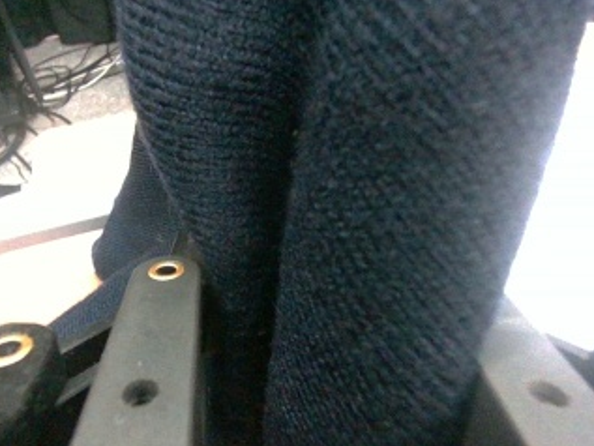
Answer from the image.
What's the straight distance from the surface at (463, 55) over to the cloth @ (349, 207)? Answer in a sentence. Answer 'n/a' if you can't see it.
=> The real-world distance between the surface at (463, 55) and the cloth @ (349, 207) is approximately 2.1 cm.
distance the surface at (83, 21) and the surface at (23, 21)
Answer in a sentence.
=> The surface at (23, 21) lies at a distance from the surface at (83, 21) of about 24.8 cm.
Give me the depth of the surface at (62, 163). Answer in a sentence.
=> The distance from the camera to the surface at (62, 163) is 35.7 cm.
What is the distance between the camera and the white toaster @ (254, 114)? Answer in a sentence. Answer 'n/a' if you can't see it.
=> n/a
